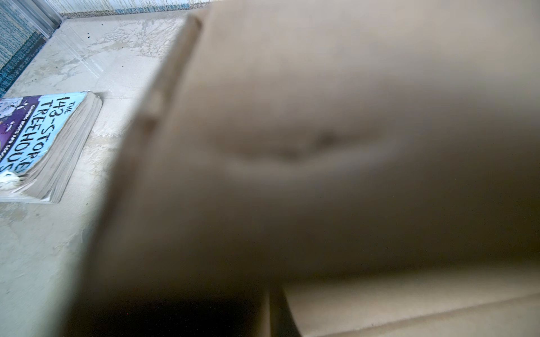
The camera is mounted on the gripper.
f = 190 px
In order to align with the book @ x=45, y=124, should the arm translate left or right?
left
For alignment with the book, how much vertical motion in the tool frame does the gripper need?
2.8cm up
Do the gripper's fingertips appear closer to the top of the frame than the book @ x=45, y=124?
no
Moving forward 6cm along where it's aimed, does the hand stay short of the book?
yes
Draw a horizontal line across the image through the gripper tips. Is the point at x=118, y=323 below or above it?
below
